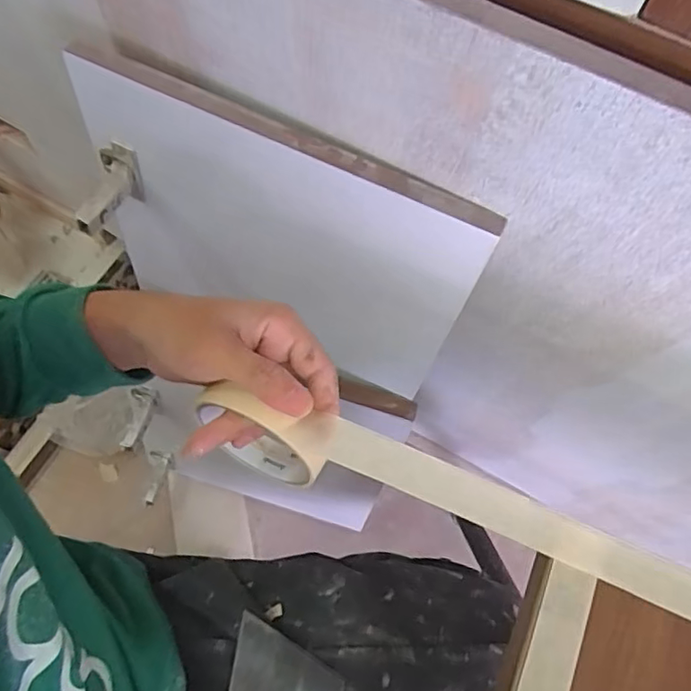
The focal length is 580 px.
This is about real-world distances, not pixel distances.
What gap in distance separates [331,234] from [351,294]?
0.208 feet

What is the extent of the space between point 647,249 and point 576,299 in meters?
0.079

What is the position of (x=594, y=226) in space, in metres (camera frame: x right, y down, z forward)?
(0.152, -0.073, 0.353)

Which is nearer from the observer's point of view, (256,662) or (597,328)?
(597,328)

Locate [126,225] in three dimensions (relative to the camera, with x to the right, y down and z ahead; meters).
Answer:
(-0.204, -0.112, 0.538)

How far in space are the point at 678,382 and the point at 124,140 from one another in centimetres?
46.5

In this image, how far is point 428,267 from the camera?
16.68 inches

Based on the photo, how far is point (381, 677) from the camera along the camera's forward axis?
1.674 feet

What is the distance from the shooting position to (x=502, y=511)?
0.317 meters

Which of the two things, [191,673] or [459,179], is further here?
[191,673]

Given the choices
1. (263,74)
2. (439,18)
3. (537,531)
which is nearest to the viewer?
(439,18)

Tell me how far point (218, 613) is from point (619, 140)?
48.5 cm

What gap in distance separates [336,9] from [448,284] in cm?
19.9

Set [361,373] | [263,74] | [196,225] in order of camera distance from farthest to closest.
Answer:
1. [361,373]
2. [196,225]
3. [263,74]

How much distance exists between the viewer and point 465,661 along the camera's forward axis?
521 mm

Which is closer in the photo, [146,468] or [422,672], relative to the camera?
[422,672]

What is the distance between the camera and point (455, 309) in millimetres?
448

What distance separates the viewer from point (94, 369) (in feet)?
1.263

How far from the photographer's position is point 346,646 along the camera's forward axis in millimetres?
515

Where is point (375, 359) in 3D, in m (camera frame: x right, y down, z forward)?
(0.029, 0.013, 0.551)

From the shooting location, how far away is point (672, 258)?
13.45 inches

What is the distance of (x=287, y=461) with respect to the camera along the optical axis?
0.389 meters
